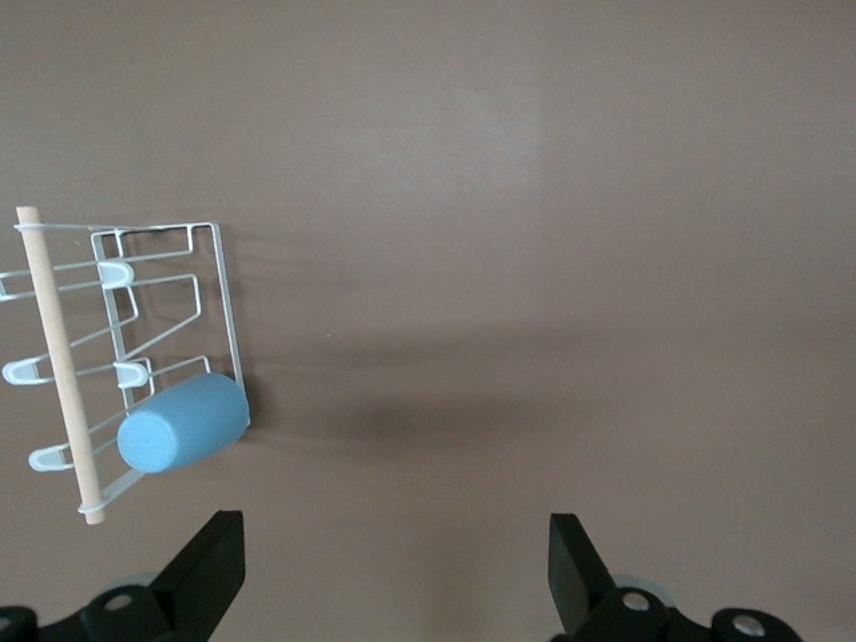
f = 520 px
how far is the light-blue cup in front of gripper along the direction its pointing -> 0.274 metres.
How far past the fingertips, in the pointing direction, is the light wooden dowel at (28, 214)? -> 0.215 metres.
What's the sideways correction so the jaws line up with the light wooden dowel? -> 0.279 metres to the left.
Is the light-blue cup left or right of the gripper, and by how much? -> 0.196 metres to the left.
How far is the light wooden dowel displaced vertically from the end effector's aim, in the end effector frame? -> 0.124 metres up.
